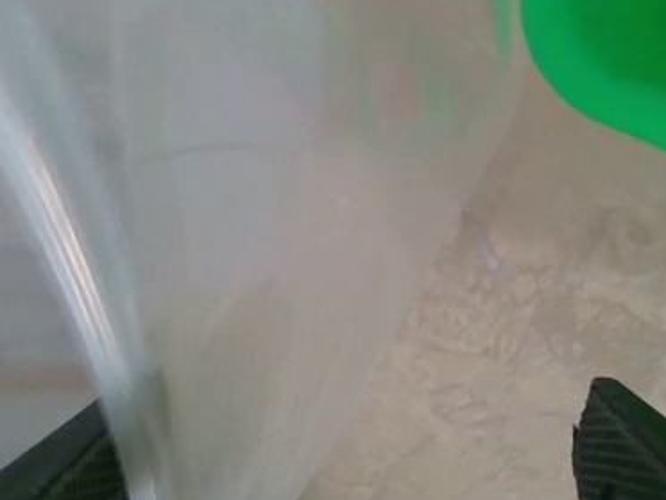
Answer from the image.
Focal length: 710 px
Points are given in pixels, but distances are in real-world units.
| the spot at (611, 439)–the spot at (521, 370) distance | 275 millimeters. |
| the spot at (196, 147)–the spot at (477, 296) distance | 286 millimeters. |
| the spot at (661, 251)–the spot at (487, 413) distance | 121 millimeters. |
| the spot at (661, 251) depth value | 300 millimeters. |
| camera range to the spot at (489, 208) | 373 millimeters. |
